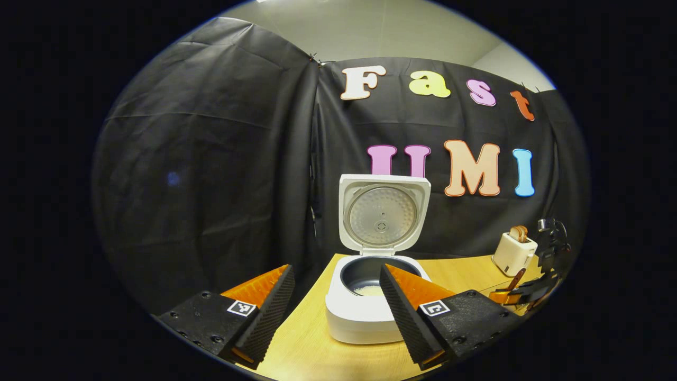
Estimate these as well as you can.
Question: For the log: distance between point (x=234, y=223) and point (x=212, y=161) in mm? No need to be exact. Answer in JSON.
Answer: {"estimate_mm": 232}

Question: How far are point (x=400, y=111) and point (x=263, y=298) from each other in mm? No need to be exact. Answer in JSON.
Answer: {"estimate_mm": 990}

Question: Please compare point (x=427, y=231) and point (x=234, y=223) and say which is nearer to the camera. Answer in JSON.
Answer: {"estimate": "point (x=234, y=223)"}

Question: Say which is nearer to the lens: point (x=263, y=298) or point (x=212, y=161). Answer in JSON.
Answer: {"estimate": "point (x=263, y=298)"}

Question: Can you tell how far point (x=393, y=119) is from the camera in mm? No need to be exact. Answer in JSON.
Answer: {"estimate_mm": 805}

Question: Point (x=398, y=87) is how far from the camera in mm? No need to be exact. Answer in JSON.
Answer: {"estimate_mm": 762}

